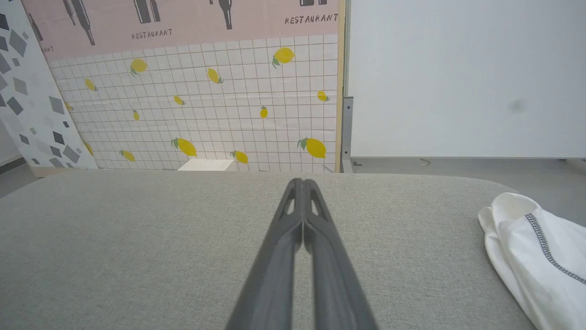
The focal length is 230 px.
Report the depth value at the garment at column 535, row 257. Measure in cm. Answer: The depth is 21.5 cm.
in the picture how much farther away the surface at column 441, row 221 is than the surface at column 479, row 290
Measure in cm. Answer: About 9.3 cm.
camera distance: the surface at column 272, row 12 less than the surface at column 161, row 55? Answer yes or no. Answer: Yes
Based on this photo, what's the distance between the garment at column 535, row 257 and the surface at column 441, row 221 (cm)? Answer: About 10.2 cm, straight-line.
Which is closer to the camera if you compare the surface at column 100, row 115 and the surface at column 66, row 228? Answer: The surface at column 66, row 228 is nearer the lens.
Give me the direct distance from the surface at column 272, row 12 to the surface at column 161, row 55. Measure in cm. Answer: Roughly 46.5 cm.
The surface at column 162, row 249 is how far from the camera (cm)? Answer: That's 29.0 cm.
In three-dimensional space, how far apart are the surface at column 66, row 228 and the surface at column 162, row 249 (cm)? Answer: Straight line: 18.6 cm.
